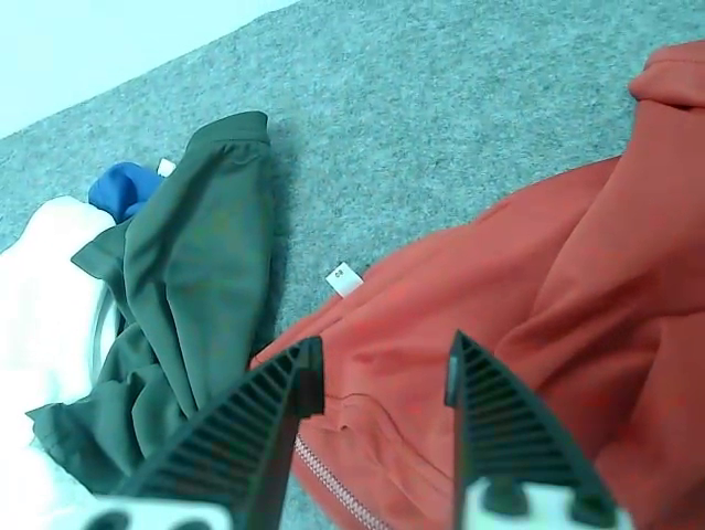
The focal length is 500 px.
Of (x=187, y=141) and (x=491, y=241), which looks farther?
(x=187, y=141)

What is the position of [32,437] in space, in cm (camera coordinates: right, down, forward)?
(-17.9, 9.7, 27.8)

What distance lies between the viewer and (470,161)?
0.310 meters

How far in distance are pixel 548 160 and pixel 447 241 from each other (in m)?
0.082

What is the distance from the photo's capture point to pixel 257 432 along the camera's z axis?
96 mm

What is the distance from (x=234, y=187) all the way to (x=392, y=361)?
0.149 meters

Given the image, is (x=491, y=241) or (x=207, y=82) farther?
(x=207, y=82)

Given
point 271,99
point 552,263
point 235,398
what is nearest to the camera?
point 235,398

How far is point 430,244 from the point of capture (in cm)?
27.7

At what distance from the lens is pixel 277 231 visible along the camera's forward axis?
340mm

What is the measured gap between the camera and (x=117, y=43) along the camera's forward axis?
45.8 centimetres

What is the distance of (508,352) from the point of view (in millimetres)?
223

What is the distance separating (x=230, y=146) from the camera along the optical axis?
1.019 feet

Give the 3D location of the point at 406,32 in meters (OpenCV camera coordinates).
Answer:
(0.041, -0.176, 0.380)

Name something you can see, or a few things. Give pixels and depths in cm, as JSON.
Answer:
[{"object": "red shirt", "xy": [530, 331], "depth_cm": 22.3}]

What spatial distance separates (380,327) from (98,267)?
0.647 feet

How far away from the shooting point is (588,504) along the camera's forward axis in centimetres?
7.6
